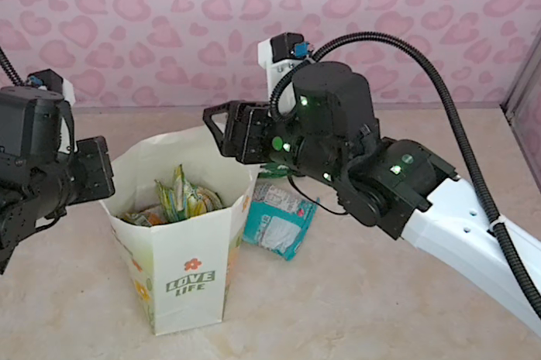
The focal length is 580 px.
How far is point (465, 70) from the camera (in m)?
1.208
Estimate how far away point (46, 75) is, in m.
0.616
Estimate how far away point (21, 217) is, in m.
0.477
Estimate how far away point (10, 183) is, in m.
0.499
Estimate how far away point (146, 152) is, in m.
0.834
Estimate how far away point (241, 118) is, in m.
0.635
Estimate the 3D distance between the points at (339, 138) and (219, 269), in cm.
34.9
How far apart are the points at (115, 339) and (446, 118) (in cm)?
60.2
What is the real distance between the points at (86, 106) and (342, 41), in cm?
74.0
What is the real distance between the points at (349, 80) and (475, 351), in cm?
59.3
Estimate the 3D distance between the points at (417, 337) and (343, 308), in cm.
12.0
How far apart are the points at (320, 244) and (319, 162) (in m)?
0.470
